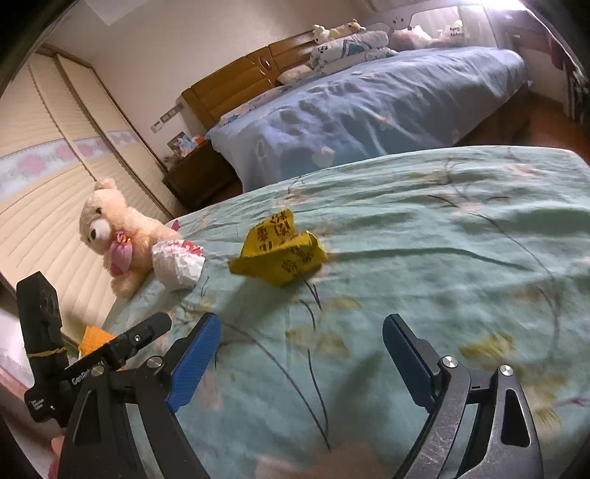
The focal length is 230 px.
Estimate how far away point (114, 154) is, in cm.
106.9
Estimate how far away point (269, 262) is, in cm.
15.9
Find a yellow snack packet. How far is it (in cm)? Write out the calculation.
Location: (277, 255)
Edge pixels: (245, 275), (307, 231)
Span in pixels = √((307 − 245)² + (275 − 231)²) = 76 px
Physical span ≈ 5.6 cm
Depth = focal length × physical span / span in pixels = 230 × 5.6 / 76 = 16.9 cm
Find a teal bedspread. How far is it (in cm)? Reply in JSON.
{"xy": [472, 243], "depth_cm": 12.2}
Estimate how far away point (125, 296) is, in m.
0.34
